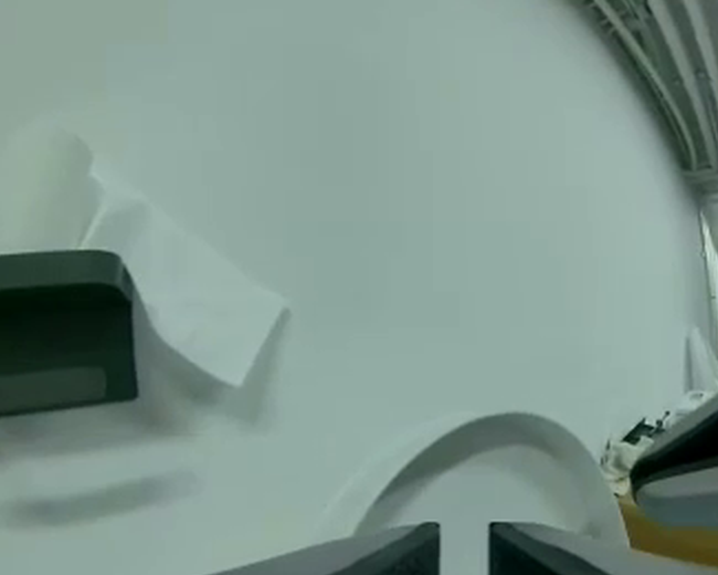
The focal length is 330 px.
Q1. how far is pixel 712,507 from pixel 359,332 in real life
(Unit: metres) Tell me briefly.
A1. Between pixel 359,332 and pixel 712,507, the distance is 0.354 metres.

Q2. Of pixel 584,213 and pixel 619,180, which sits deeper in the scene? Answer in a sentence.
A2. In terms of distance to the camera, between pixel 584,213 and pixel 619,180 the larger belongs to pixel 619,180.

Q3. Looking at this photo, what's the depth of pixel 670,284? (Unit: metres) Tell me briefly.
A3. Pixel 670,284 appears at a camera distance of 1.234 metres.

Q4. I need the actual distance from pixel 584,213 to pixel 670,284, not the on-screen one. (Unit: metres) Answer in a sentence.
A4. The direct distance between pixel 584,213 and pixel 670,284 works out to 1.088 metres.

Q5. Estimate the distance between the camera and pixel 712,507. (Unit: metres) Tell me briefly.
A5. Pixel 712,507 has a depth from the camera of 0.068 metres.

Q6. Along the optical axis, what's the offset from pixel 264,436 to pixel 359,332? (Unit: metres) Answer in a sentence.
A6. How much farther pixel 359,332 is than pixel 264,436 from the camera: 0.073 metres.

